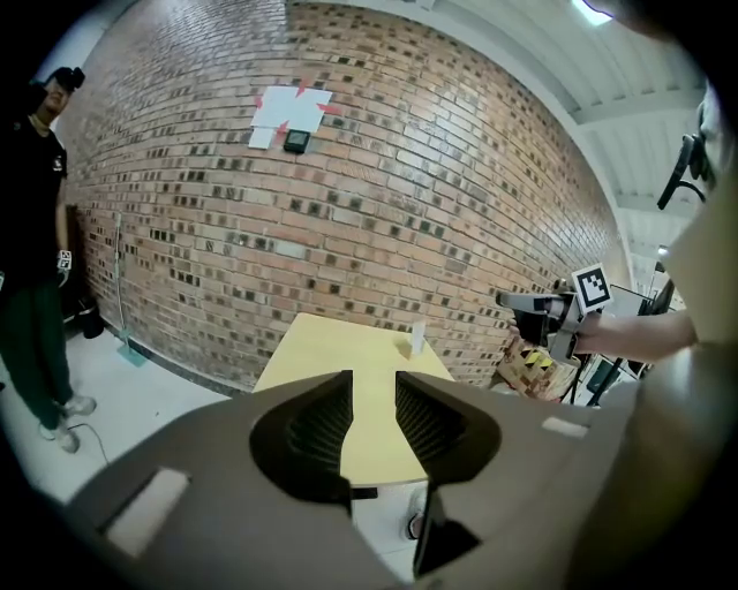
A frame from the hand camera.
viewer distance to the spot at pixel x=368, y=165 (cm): 59.9
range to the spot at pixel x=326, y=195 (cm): 61.8
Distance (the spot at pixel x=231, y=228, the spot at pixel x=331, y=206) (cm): 44.3
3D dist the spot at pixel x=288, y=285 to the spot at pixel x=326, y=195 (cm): 40.5
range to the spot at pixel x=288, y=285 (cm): 70.9
